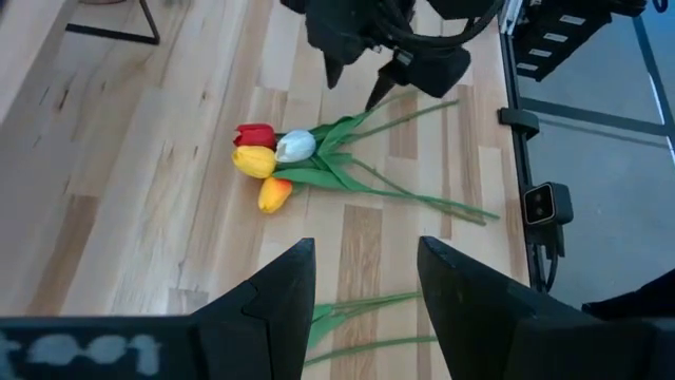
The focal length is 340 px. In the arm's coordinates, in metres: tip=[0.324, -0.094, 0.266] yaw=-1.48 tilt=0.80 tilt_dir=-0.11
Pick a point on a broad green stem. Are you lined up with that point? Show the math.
Broad green stem: at (444, 209)
Spot straight below the gripper: (299, 321)
Offset right in the picture ≈ 0.174 m
Offset up in the picture ≈ 0.131 m
Picture right, in the arm's axes = (cos(yaw), sin(yaw)) = (cos(-1.48), sin(-1.48)) = (0.091, -0.996)
Picture up, in the arm's axes = (-sin(yaw), cos(yaw)) = (0.996, 0.091)
Move = offset right × picture right + offset up × picture up = 0.174 × (0.091, -0.996) + 0.131 × (0.996, 0.091) = (0.146, -0.161) m
Target = tip + move = (0.324, -0.094) + (0.146, -0.161) = (0.470, -0.255) m
Distance to move = √(0.146² + (-0.161)²) = 0.217 m
Lined up (within 0.02 m)? 0.217 ≥ 0.02, so no
